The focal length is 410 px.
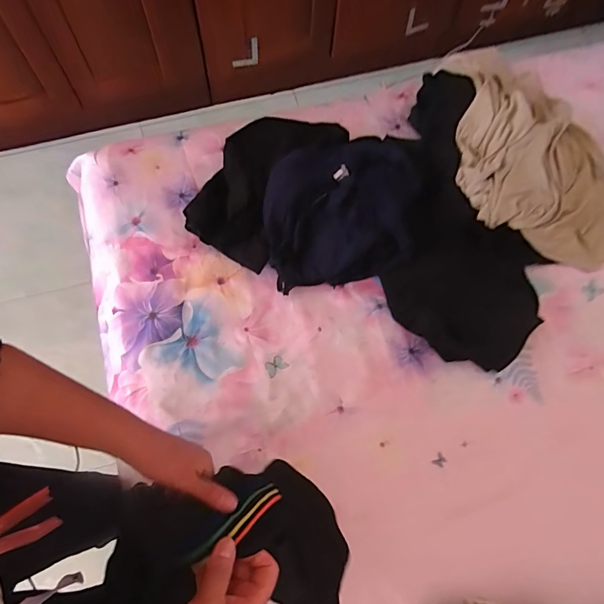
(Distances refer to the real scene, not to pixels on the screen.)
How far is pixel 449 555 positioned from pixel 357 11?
1711 millimetres

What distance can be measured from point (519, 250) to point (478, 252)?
0.278ft

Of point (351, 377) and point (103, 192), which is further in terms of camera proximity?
point (103, 192)

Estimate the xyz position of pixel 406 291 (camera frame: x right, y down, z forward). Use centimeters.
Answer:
(18.4, -1.4, 76.3)

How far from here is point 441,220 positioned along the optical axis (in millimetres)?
801

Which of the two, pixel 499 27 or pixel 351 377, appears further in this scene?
pixel 499 27

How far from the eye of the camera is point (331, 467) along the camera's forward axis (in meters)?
0.64

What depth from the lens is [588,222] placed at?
834mm

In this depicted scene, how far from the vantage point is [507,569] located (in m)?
0.61

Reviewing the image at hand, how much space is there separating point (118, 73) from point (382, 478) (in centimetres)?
154.0

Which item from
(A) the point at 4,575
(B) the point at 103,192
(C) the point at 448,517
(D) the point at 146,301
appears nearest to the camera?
(A) the point at 4,575

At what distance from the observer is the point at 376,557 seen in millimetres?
592

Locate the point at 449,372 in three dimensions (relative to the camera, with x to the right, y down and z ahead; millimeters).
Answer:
(251, 127, 721)

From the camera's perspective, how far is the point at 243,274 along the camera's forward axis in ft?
2.50

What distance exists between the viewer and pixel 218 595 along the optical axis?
0.973 ft

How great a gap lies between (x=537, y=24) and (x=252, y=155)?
1.68 meters

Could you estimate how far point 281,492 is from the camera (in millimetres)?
407

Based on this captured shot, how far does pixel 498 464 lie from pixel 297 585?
1.435 feet

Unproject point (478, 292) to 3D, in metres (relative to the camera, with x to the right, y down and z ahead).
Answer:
(0.303, -0.010, 0.747)

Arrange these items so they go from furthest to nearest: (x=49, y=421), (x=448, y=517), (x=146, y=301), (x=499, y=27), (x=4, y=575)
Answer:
(x=499, y=27) → (x=146, y=301) → (x=448, y=517) → (x=4, y=575) → (x=49, y=421)

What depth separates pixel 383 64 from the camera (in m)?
1.73

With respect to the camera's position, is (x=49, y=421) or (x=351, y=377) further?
(x=351, y=377)

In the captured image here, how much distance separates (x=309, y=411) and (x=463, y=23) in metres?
1.75
